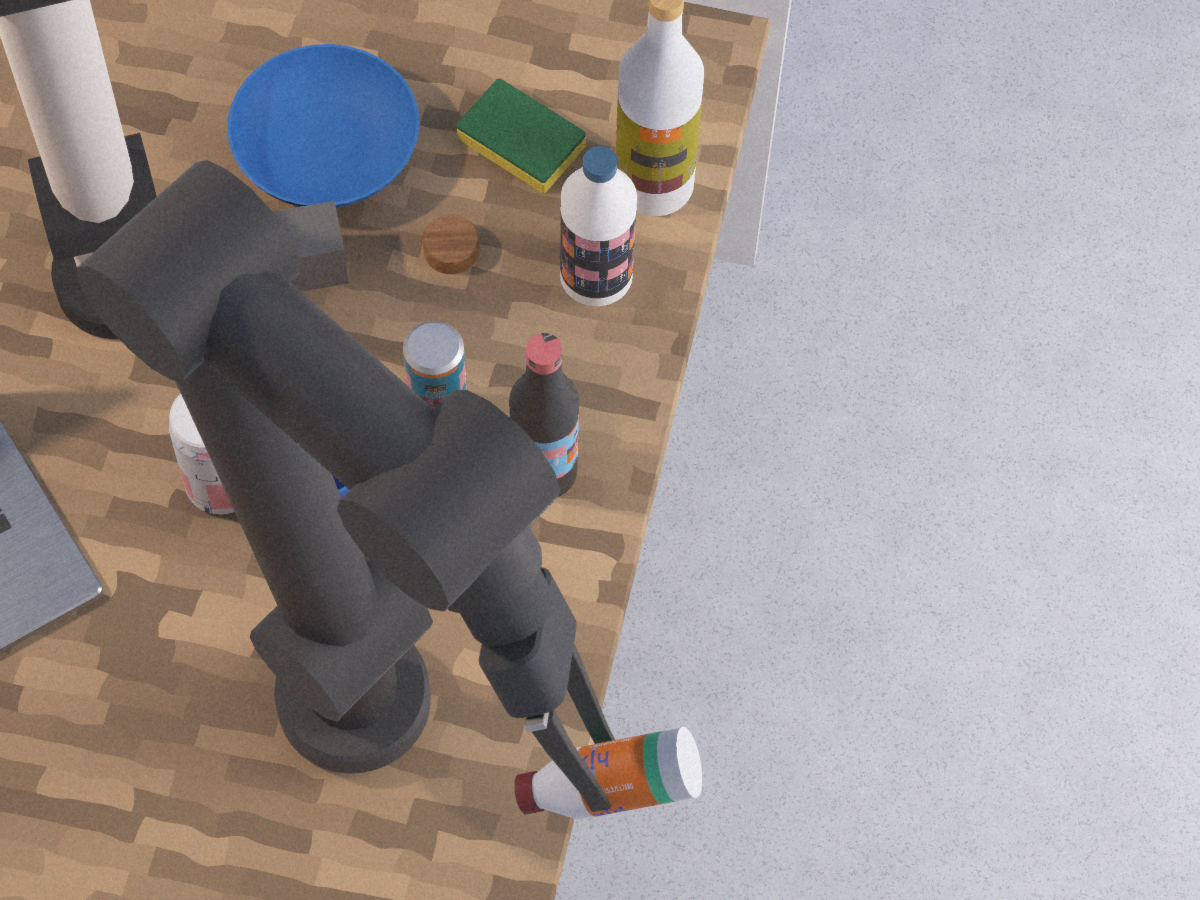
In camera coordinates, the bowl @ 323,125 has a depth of 8.6 feet.
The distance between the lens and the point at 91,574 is 7.9 feet.
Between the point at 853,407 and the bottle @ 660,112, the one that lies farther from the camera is the point at 853,407.
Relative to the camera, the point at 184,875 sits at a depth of 7.5 feet.
